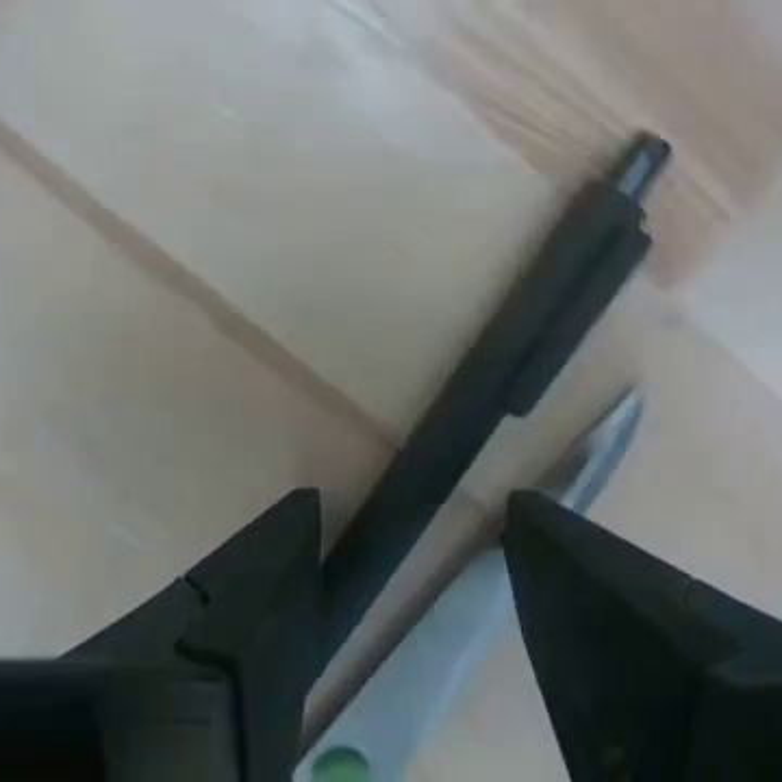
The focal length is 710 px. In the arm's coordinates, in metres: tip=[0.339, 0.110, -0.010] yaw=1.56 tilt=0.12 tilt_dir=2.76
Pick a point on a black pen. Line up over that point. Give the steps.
Black pen: at (524, 357)
Spot straight below the gripper: (413, 508)
Error right in the image ≈ 0.017 m
Error up in the image ≈ 0.024 m
Image right, in the arm's axes = (cos(yaw), sin(yaw)) = (cos(1.56), sin(1.56)) = (0.011, 1.000)
Image up, in the arm's axes = (-sin(yaw), cos(yaw)) = (-1.000, 0.011)
Move = error right * image right + error up * image up = 0.017 * (0.011, 1.000) + 0.024 * (-1.000, 0.011) = (-0.024, 0.017) m
Goal = tip + move = (0.339, 0.110) + (-0.024, 0.017) = (0.315, 0.127) m
Length of the move = sqrt((-0.024)^2 + 0.017^2) = 0.029 m
Lined up already (within 0.02 m)? 0.029 >= 0.02, so no
